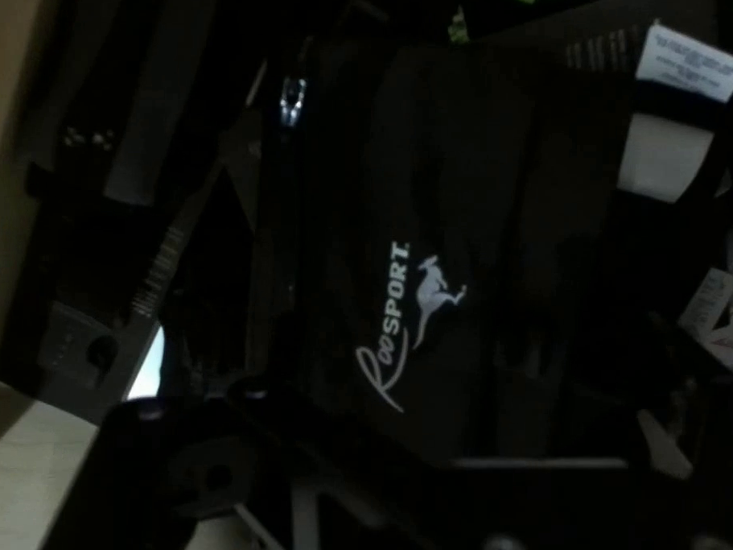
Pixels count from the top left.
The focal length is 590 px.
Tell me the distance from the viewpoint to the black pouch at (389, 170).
~15.8 cm
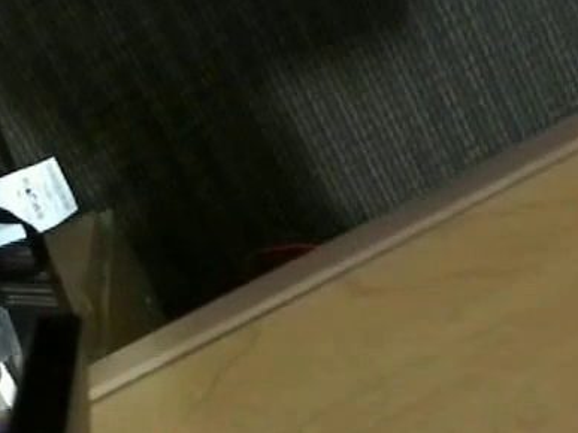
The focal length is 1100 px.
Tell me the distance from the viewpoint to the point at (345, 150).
~115.8 cm
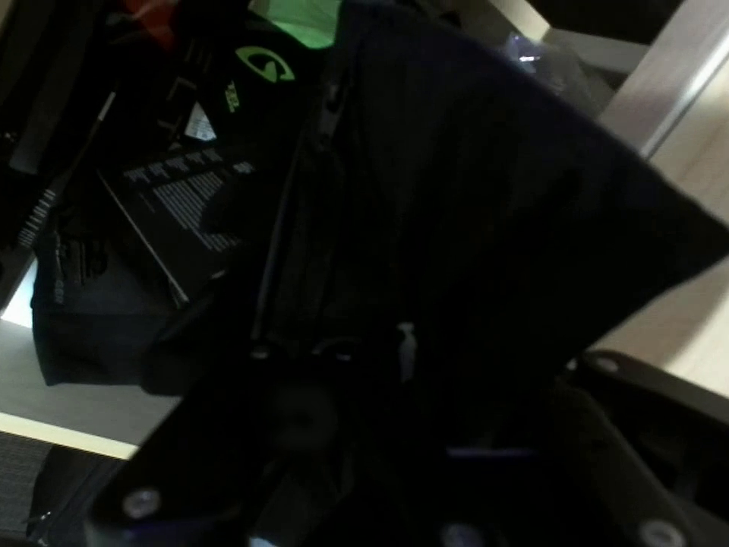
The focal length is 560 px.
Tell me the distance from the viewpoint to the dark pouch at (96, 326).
~33.3 cm
